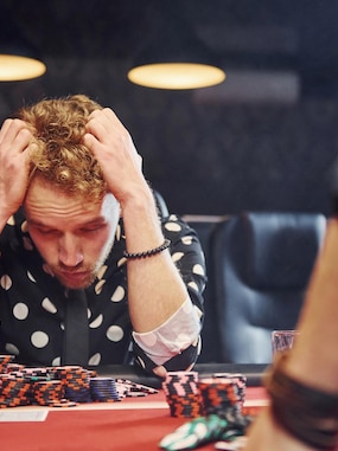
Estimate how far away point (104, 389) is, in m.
1.486
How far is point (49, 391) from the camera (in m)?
1.425
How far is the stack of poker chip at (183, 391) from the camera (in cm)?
124.4
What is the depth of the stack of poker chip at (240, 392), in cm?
121.7
